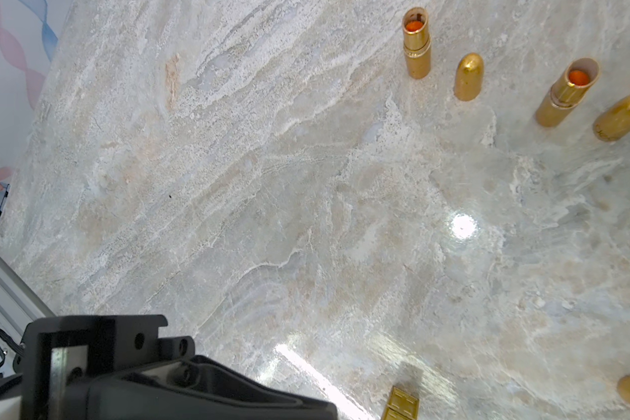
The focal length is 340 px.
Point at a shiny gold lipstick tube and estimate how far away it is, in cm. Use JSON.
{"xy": [418, 18], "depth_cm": 22.7}
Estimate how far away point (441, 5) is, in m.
0.27
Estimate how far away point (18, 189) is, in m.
0.45
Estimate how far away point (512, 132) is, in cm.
25.2
